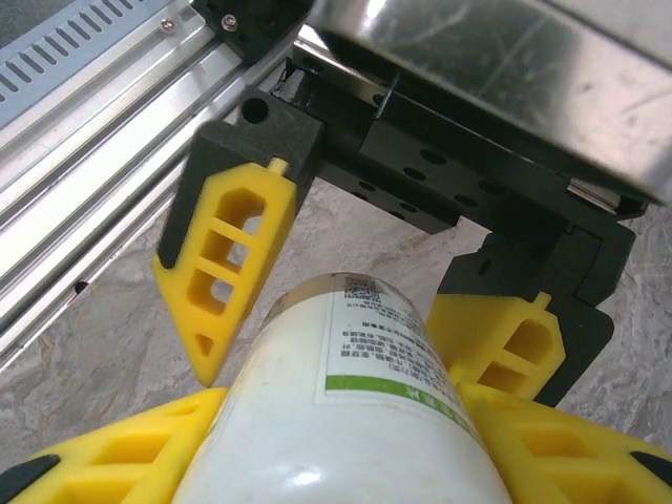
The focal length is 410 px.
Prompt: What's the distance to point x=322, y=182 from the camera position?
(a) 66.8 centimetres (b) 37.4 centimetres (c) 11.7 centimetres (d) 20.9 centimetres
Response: (b)

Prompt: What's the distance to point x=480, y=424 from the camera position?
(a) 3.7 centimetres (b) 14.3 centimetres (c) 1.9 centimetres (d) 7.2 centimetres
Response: (d)

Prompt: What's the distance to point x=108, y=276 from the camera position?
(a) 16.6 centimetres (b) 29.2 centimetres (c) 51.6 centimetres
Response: (b)

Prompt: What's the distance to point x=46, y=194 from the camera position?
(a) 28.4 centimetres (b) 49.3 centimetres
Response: (a)

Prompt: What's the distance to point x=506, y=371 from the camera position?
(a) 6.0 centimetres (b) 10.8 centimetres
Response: (b)

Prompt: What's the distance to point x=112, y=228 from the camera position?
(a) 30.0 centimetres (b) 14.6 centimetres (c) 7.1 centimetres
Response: (a)

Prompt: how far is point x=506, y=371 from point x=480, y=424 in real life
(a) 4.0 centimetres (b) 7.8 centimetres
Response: (a)

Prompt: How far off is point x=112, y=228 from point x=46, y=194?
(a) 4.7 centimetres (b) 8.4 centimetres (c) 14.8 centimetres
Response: (a)

